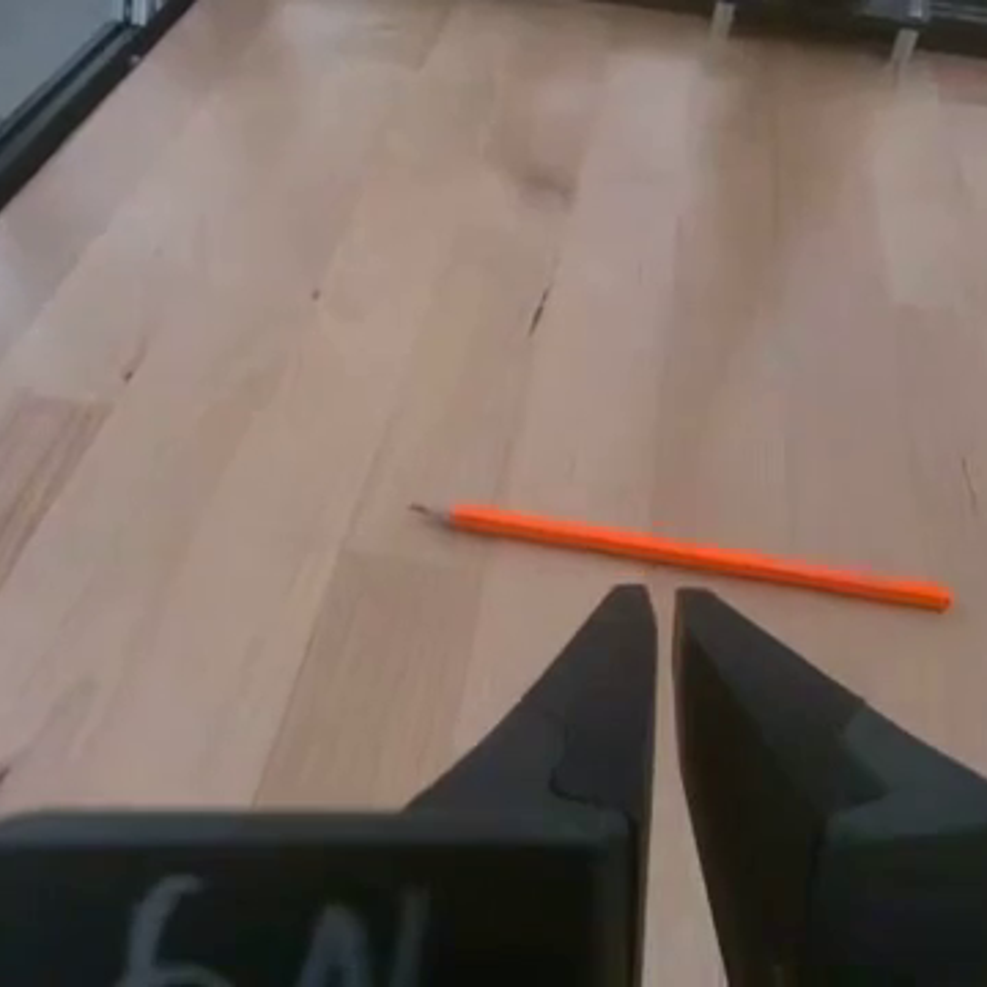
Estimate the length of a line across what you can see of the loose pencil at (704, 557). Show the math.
Physical span ≈ 17.6 cm
Opposite edges: (412, 508), (952, 599)
Span in the image = √((952 − 412)² + (599 − 508)²) = 548 px
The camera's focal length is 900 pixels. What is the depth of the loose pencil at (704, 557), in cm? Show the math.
Depth = focal length × physical span ÷ span in the image = 900 × 17.6 ÷ 548 = 28.9 cm
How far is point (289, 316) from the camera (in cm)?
34.6
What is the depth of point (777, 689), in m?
0.078
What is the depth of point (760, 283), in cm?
38.2
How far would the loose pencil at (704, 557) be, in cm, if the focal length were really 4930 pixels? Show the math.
Depth = focal length × physical span ÷ span in the image = 4930 × 17.6 ÷ 548 = 158.3 cm
